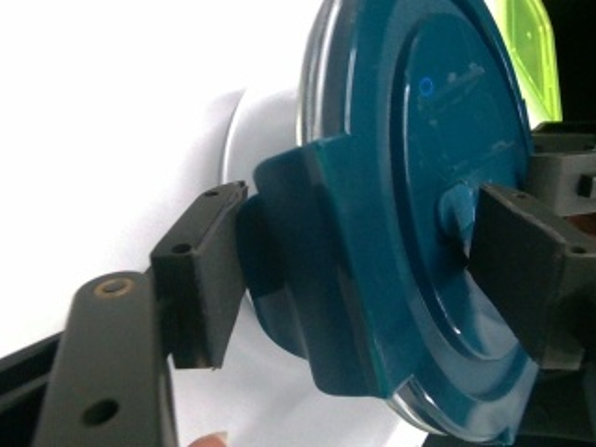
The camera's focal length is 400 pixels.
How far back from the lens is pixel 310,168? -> approximately 76 mm
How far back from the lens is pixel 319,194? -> approximately 76 mm
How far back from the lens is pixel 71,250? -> approximately 110 mm
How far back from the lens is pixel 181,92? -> approximately 143 mm
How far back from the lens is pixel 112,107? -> approximately 126 mm
